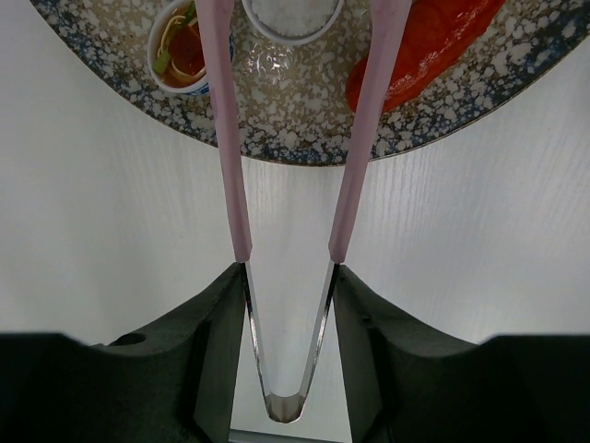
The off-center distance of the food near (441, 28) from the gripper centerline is 5.8 centimeters to the right.
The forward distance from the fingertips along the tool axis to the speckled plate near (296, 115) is 8.1 centimeters.
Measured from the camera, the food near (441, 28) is 13.9 centimeters away.
